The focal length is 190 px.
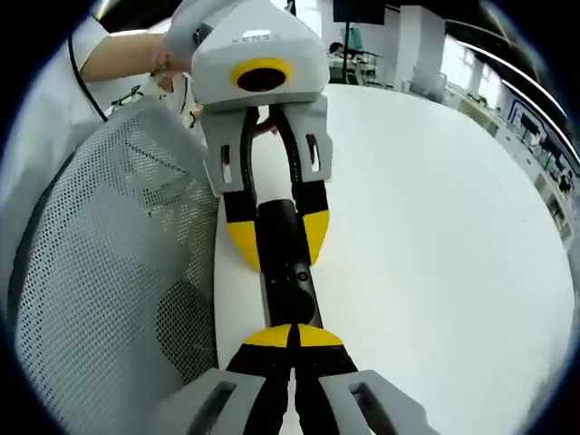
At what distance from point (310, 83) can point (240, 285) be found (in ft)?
0.535

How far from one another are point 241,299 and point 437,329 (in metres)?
0.186

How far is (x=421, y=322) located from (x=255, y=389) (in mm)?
159

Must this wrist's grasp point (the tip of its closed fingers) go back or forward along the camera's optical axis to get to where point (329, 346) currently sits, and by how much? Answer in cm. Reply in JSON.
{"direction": "back", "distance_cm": 4.9}

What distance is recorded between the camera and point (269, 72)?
0.070 m

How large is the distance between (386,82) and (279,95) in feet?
12.038

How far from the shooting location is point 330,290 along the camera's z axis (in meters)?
0.157

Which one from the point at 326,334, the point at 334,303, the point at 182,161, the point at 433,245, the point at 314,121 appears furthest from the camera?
the point at 182,161

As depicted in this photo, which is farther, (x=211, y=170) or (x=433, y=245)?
(x=433, y=245)

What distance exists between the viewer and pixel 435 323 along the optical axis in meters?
0.127

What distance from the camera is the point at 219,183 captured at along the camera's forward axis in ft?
0.459

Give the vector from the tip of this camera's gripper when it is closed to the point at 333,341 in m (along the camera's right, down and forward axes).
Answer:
(0.010, 0.001, -0.044)

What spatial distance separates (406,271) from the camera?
160 millimetres

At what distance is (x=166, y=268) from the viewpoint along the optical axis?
0.512ft

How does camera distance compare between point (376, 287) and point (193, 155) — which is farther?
point (193, 155)

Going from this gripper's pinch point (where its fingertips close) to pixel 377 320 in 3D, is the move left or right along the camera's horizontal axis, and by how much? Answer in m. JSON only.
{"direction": "right", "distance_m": 0.062}

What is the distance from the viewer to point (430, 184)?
0.227 meters

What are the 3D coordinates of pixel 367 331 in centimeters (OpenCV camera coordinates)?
(6.3, 8.4, 13.4)

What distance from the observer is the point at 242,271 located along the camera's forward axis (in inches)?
6.63

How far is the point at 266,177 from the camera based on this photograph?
240 millimetres

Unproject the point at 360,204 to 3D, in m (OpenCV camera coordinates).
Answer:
(0.079, -0.030, 0.209)

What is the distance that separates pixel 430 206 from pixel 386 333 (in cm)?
17.4

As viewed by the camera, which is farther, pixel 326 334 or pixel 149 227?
pixel 149 227

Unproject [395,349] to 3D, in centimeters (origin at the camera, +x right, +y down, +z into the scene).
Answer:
(8.8, 10.1, 12.1)

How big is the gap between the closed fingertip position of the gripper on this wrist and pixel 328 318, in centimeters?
3.0

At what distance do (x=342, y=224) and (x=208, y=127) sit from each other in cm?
15.4

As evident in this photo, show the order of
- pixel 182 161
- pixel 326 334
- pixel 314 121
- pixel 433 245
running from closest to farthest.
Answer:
1. pixel 326 334
2. pixel 314 121
3. pixel 433 245
4. pixel 182 161
